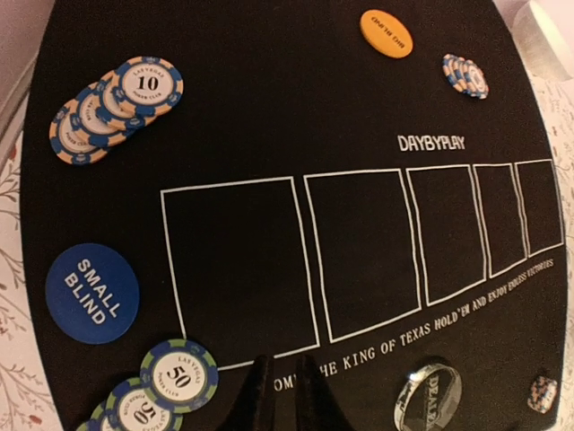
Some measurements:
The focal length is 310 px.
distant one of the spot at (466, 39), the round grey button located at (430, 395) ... The spot at (466, 39).
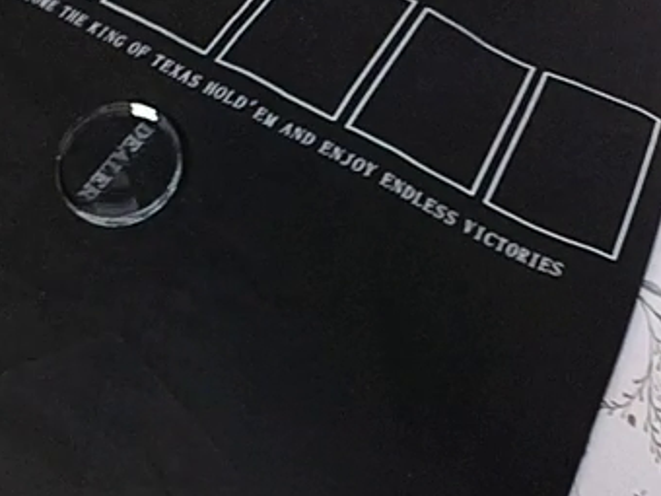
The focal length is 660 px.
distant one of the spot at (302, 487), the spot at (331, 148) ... The spot at (331, 148).
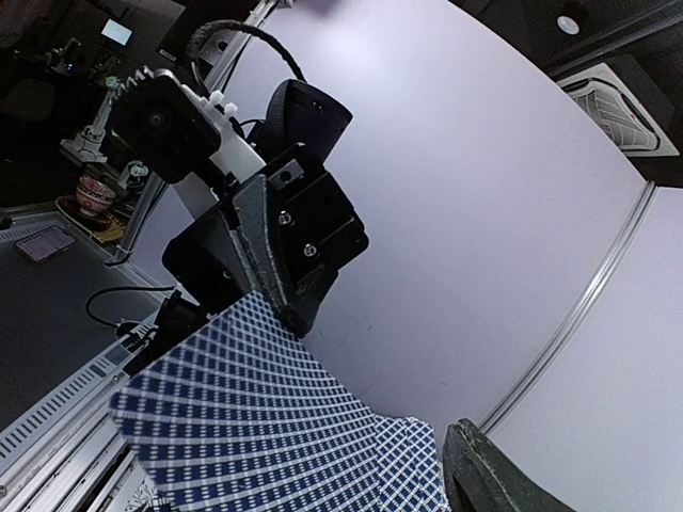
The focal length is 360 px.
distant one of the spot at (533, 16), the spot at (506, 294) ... The spot at (533, 16).
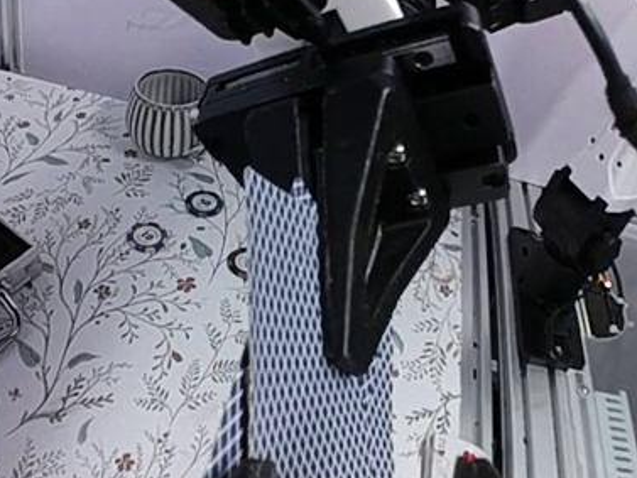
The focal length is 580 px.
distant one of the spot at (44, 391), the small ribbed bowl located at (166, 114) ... The small ribbed bowl located at (166, 114).
